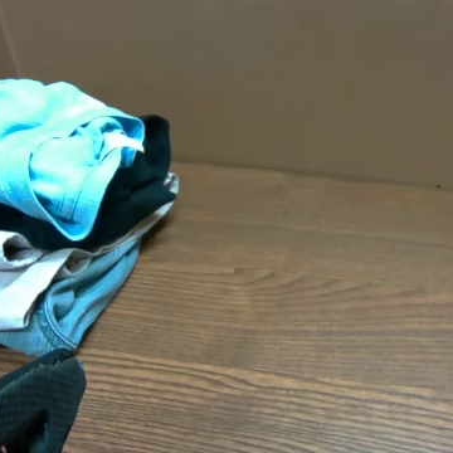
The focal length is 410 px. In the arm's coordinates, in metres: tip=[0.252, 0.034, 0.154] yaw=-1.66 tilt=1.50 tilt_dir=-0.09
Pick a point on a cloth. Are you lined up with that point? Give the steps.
Cloth: pixel (77, 297)
Spot straight below the gripper: below the picture
Gap right in the picture ≈ -0.145 m
Gap up in the picture ≈ 0.180 m
Picture right, in the arm's axes = (cos(yaw), sin(yaw)) = (cos(-1.66), sin(-1.66)) = (-0.089, -0.996)
Picture up, in the arm's axes = (-sin(yaw), cos(yaw)) = (0.996, -0.089)
Move = gap right × picture right + gap up × picture up = -0.145 × (-0.089, -0.996) + 0.180 × (0.996, -0.089) = (0.192, 0.128) m
New position = tip + move = (0.252, 0.034) + (0.192, 0.128) = (0.444, 0.162) m
Distance to move = √(0.192² + 0.128²) = 0.231 m
Lined up (within 0.02 m)? 0.231 ≥ 0.02, so no
